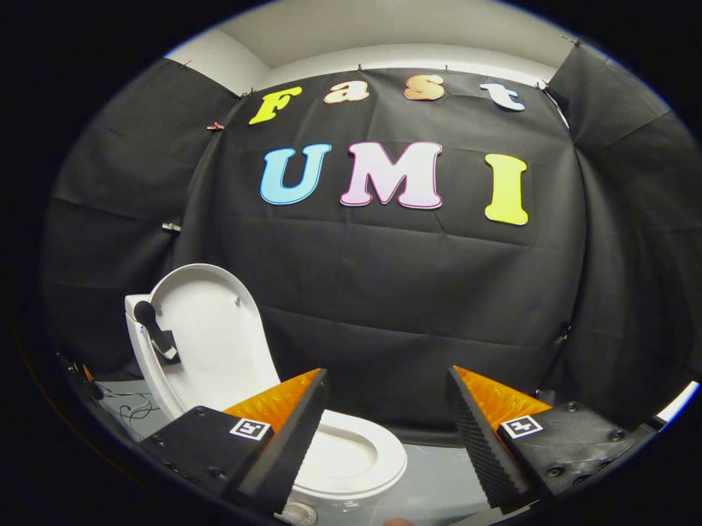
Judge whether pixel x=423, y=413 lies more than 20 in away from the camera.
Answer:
yes
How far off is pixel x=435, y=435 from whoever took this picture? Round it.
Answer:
63 cm
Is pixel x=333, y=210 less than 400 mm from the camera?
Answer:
no
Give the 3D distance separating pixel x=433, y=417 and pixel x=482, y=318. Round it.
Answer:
46 cm
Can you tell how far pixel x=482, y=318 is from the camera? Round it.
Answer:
65 cm
